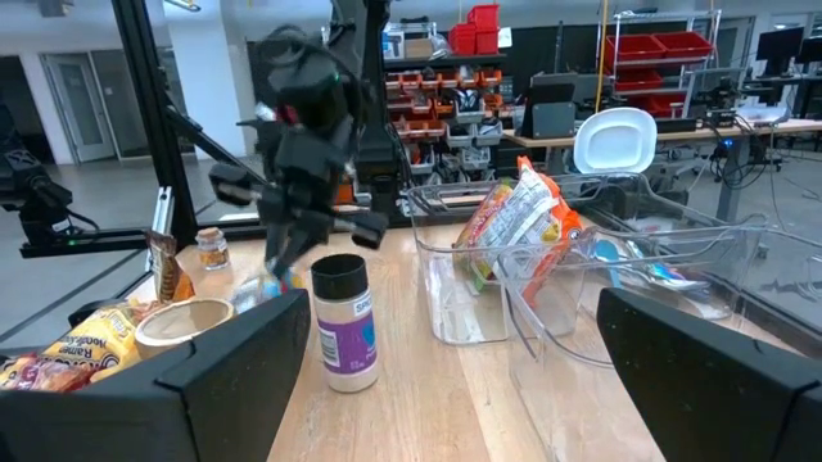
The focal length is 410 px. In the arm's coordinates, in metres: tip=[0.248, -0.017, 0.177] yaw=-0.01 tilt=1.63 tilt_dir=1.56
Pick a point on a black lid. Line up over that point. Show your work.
Black lid: at (338, 270)
Where the gripper would land: below the picture
Error right in the picture ≈ -0.077 m
Error up in the picture ≈ 0.214 m
Picture right, in the arm's axes = (cos(yaw), sin(yaw)) = (cos(-0.01), sin(-0.01)) = (1.000, -0.010)
Picture up, in the arm's axes = (-sin(yaw), cos(yaw)) = (0.010, 1.000)
Move = error right × picture right + error up × picture up = -0.077 × (1.000, -0.010) + 0.214 × (0.010, 1.000) = (-0.075, 0.215) m
New position = tip + move = (0.248, -0.017) + (-0.075, 0.215) = (0.173, 0.198) m
Length of the move = √((-0.075)² + 0.215²) = 0.228 m
Lined up already (within 0.02 m)? 0.228 ≥ 0.02, so no
